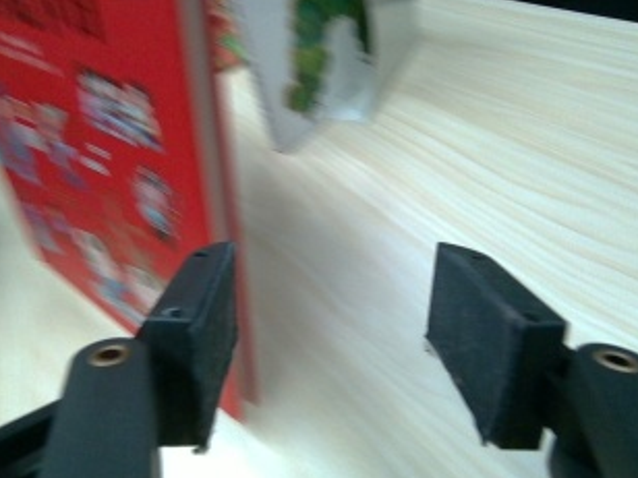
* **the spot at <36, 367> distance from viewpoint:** 0.241 meters
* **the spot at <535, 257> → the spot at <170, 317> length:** 0.225 meters
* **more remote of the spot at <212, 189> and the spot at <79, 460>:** the spot at <212, 189>
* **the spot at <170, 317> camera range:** 0.068 meters
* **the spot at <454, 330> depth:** 0.093 meters
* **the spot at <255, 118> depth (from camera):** 0.396 meters
